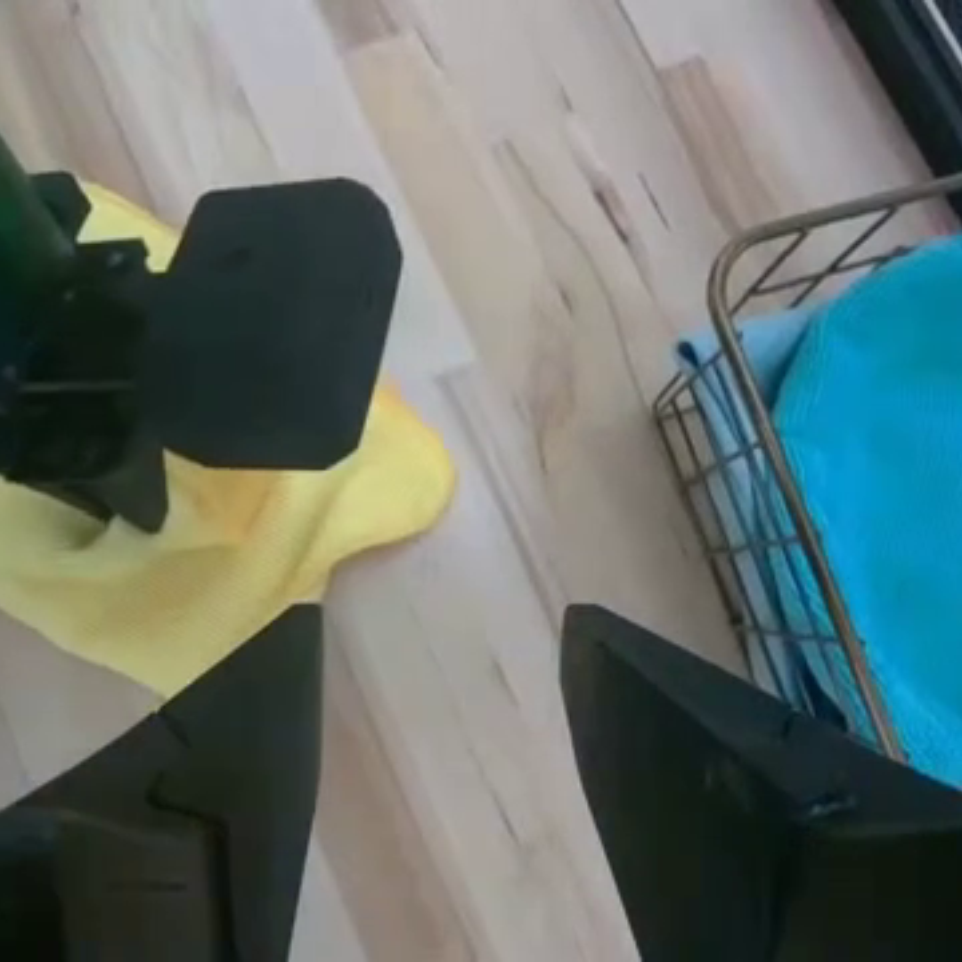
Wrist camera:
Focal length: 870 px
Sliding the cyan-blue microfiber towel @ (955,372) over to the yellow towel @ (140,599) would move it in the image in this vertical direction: down.
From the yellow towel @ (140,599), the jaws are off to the right as seen in the photo.
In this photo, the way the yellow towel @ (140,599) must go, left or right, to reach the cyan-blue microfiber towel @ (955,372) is right.
